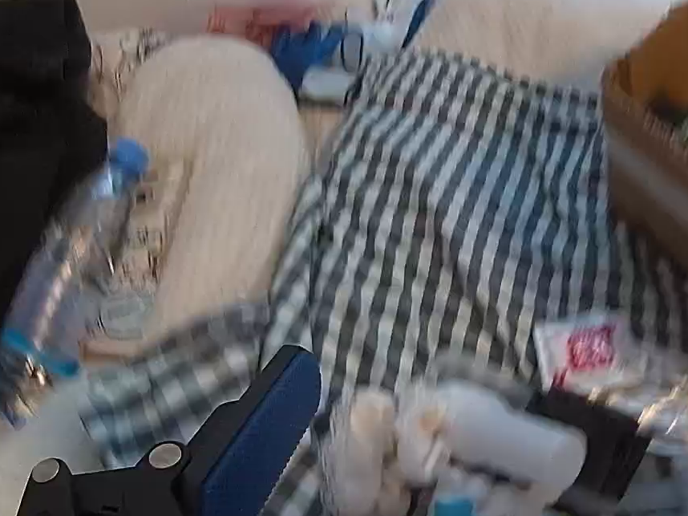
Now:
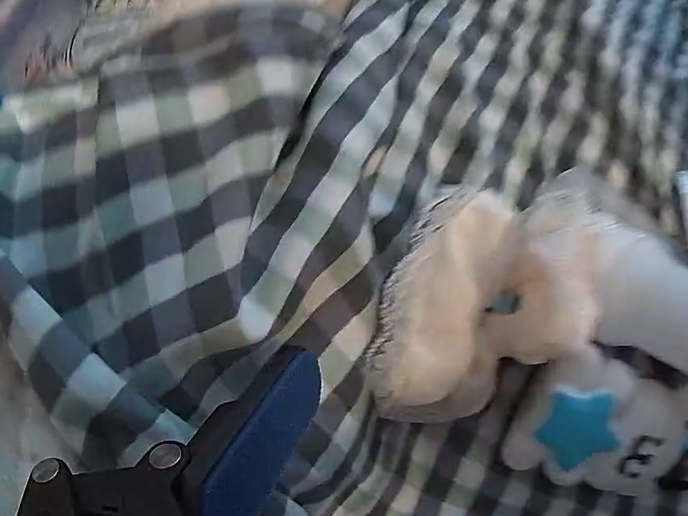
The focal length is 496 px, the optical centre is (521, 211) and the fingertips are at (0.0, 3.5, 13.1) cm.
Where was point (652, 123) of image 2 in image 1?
[507, 295]
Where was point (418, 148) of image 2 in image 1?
[336, 363]
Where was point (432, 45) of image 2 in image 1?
[334, 287]
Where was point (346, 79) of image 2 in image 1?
[277, 340]
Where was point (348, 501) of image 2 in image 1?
out of view
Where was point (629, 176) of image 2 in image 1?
[492, 342]
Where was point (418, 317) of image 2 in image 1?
[343, 468]
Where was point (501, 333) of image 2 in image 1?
[397, 471]
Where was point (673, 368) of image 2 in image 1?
[512, 478]
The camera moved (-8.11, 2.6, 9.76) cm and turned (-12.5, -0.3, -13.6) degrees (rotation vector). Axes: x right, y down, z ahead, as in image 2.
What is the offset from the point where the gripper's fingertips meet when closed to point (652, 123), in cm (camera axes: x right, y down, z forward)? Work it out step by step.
Same point in image 1: (507, 295)
Lens distortion: small
With the camera's turn undone = (507, 295) rotated by (12.5, 0.3, 13.6) degrees = (503, 182)
Shift in x = 503 - 652 = -149 px
Pixels from centre = 503 - 521 = -18 px
Depth = (focal length * move right - pixels from centre * move ahead) / shift = (496 * (-8.11) - (-18) * 9.76) / (-149) = (-4022.56 - (-175.68)) / (-149) = -3846.88 / (-149) = 25.8 cm
Right of the camera ≈ 7.1 cm
Down from the camera ≈ -4.7 cm
From the fingertips = (right, down, depth) - fingertips = (7.1, -4.7, 25.8) - (0.0, 3.5, 13.1) = (7.1, -8.2, 12.7) cm
Between the fingers? no
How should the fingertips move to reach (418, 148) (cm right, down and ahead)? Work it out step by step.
Same point in image 1: (336, 363)
Lens distortion: too large to triangulate
Depth by eye ≈ 18.7 cm
Right of the camera ≈ -4.0 cm
Down from the camera ≈ -2.5 cm
From the fingertips = (right, down, depth) - fingertips = (-4.0, -2.5, 18.7) - (0.0, 3.5, 13.1) = (-4.0, -6.0, 5.6) cm
Between the fingers? no
